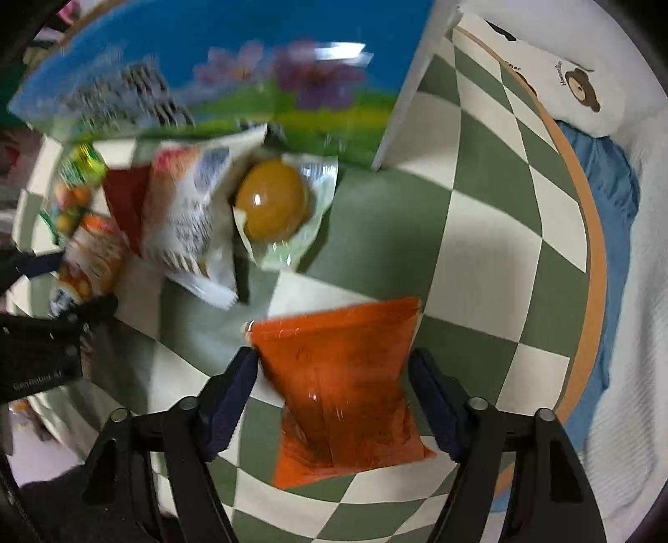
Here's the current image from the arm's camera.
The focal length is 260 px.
Is the distance from the camera to the surface at (x=287, y=92) smaller than the distance from the camera to the surface at (x=390, y=257)? Answer yes or no.
yes
The surface at (x=410, y=472) is how far from the surface at (x=390, y=257) in cm?
13.6 cm
Please identify which of the surface at (x=348, y=129) and the surface at (x=490, y=231) is nearest the camera.
the surface at (x=348, y=129)
Distance of the surface at (x=371, y=445) from camera < 14 cm? Answer yes or no.
yes
At what distance from the camera does the surface at (x=410, y=472) appear in cm?
12.9 cm
